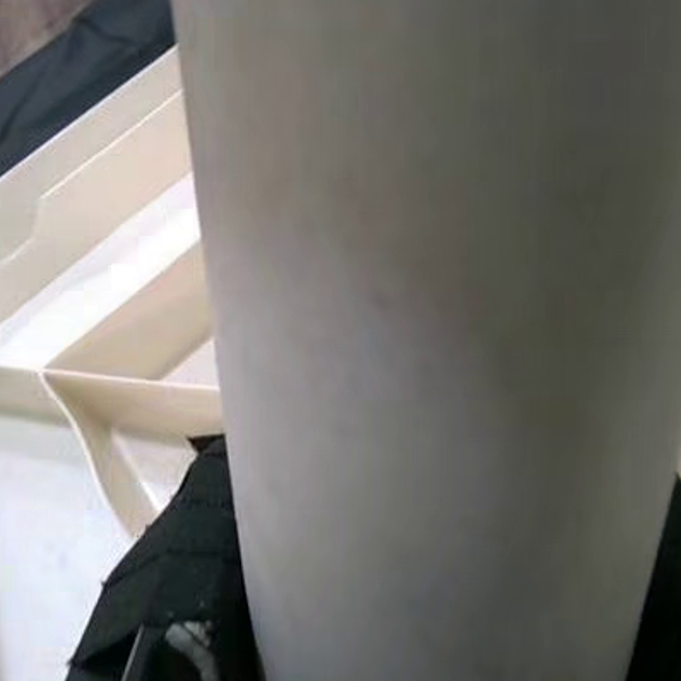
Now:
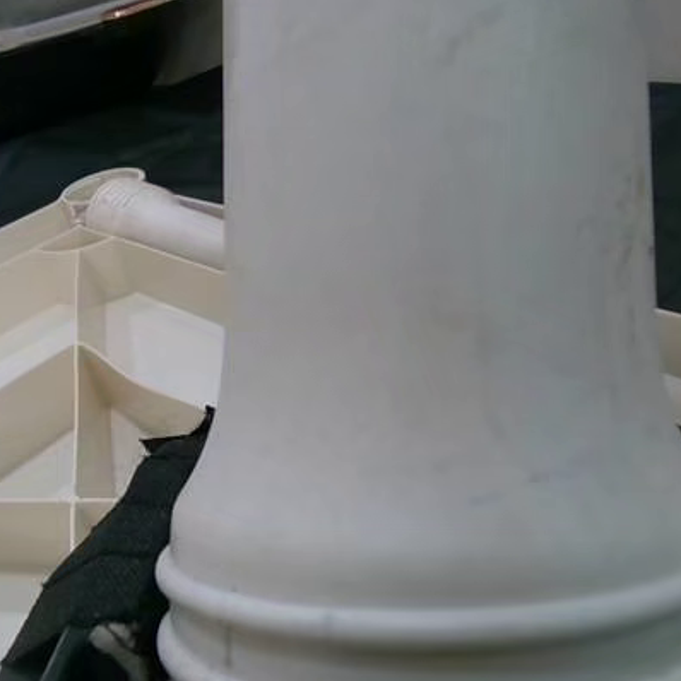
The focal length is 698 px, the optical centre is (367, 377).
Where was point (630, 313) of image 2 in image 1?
moved
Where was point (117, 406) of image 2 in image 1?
hidden
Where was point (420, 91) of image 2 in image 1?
out of view
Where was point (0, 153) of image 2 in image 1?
out of view
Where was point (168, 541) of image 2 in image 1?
on the gripper
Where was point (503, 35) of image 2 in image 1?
out of view
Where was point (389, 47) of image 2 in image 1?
out of view
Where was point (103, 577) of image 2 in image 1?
on the gripper
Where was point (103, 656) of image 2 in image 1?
on the gripper
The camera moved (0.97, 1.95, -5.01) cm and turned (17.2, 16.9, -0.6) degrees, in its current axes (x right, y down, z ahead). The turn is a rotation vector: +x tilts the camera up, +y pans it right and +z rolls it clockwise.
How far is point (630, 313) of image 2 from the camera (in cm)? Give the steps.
Match in image 1: it moved, so can't triangulate
Depth ≈ 6.0 cm
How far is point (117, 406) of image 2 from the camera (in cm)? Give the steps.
Match in image 1: hidden, so can't triangulate
Depth ≈ 28.2 cm
